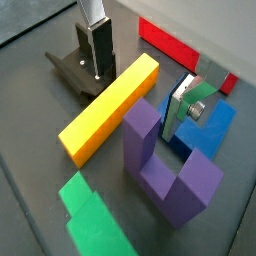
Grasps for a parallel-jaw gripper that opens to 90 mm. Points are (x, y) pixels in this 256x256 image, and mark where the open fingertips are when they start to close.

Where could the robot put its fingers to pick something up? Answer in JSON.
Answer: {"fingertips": [[130, 178], [168, 119]]}

